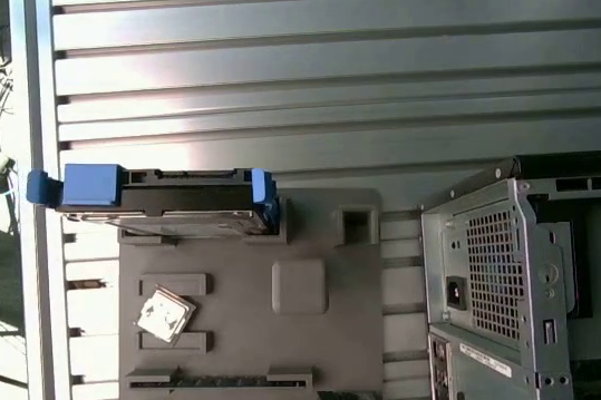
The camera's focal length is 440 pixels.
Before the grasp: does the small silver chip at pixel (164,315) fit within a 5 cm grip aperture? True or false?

True.

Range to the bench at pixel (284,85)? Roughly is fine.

38 cm.

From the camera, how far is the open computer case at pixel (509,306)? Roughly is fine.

25 cm.

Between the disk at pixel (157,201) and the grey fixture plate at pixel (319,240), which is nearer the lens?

The disk.

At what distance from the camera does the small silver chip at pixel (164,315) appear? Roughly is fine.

35 cm.

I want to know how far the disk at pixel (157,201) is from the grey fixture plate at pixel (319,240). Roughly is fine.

17 cm.

